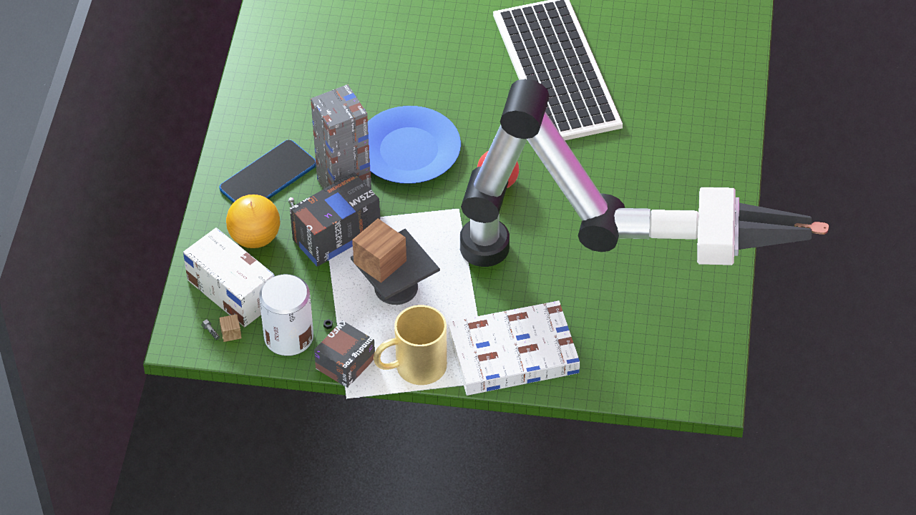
Question: Tell me the distance between the camera and the box @ (333, 218). I need it in m.
Answer: Its depth is about 3.55 metres.

Question: Find the distance between the keyboard @ (559, 66) and the camera. I need it in m.
Answer: 3.84 metres from the camera.

Question: How far from the block @ (379, 250) is the box @ (333, 218)? I need it in m.
Answer: Somewhere around 0.13 metres.

Question: depth of the point at (515, 179)
I need it in m.
Answer: Maybe 3.67 metres.

Question: How far is the point at (264, 313) from me, looking through this camera? I need it in m.
Answer: Somewhere near 3.43 metres.

Question: How far does the key @ (816, 227) lie from the point of view of this shot? I need it in m.
Answer: About 3.39 metres from the camera.

Question: How far is the point at (515, 179) to the point at (323, 260)? I need it in m.
Answer: About 0.33 metres.

